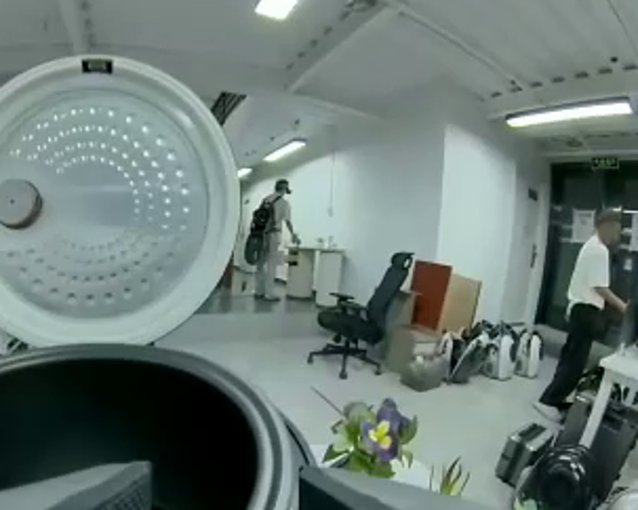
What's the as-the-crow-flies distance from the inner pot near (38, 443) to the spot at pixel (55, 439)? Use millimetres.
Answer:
11 millimetres.
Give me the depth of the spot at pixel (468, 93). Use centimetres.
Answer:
333.8 centimetres.
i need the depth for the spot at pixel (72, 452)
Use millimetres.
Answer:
127 millimetres.
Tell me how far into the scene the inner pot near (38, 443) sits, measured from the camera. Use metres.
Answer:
0.116 metres.
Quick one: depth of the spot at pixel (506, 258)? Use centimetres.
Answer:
385.3 centimetres.
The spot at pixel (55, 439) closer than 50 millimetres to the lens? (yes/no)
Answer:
No.
